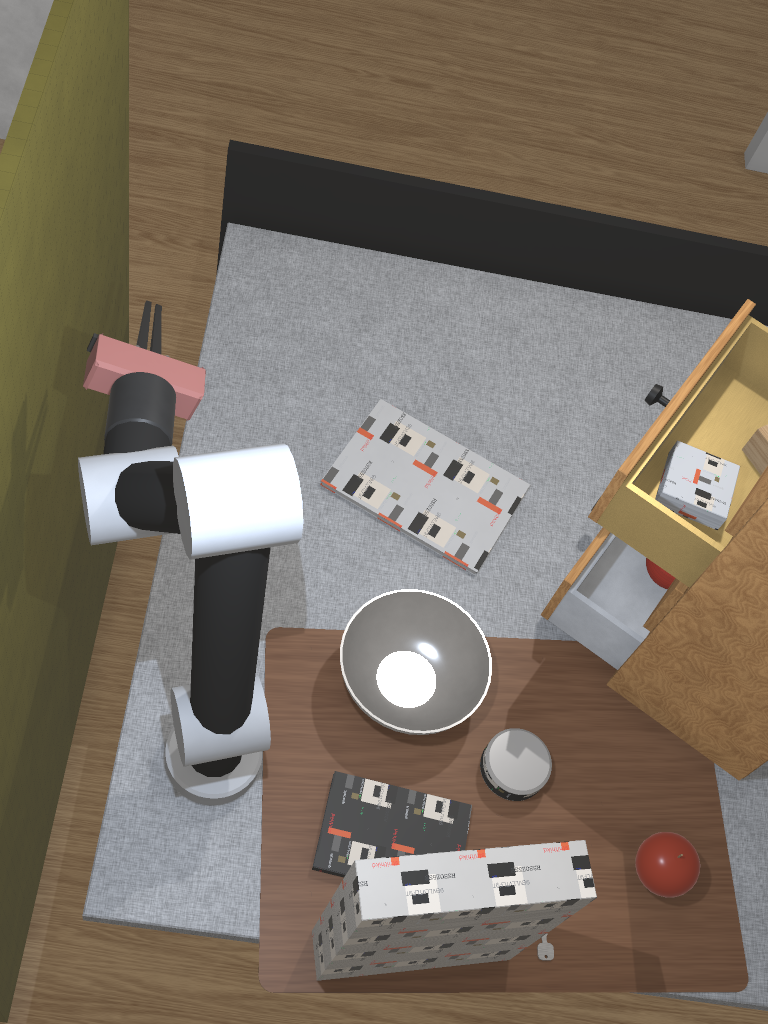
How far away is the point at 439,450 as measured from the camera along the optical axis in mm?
1790

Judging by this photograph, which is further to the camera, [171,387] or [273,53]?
[273,53]

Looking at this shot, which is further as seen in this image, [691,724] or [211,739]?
[691,724]

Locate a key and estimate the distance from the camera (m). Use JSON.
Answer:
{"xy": [545, 949], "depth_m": 1.477}

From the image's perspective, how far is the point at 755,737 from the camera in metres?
1.539

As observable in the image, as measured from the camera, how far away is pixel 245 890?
1.455 meters

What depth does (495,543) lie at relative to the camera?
5.720 ft

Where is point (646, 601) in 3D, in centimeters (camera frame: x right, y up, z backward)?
(35.9, -12.2, -172.0)

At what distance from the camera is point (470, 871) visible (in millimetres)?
1181

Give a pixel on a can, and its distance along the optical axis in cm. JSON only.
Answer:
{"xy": [515, 764], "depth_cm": 154.9}

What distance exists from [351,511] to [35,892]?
1045mm

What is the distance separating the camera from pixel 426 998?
231.7 cm

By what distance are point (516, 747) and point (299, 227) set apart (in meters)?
0.874

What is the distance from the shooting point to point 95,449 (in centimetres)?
205.3

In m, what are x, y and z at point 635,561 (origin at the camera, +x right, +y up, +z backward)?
(0.350, -0.069, -1.748)

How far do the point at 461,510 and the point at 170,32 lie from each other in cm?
225.2

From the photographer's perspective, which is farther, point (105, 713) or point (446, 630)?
point (105, 713)

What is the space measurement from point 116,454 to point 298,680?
0.465 m

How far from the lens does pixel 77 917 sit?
7.481 feet
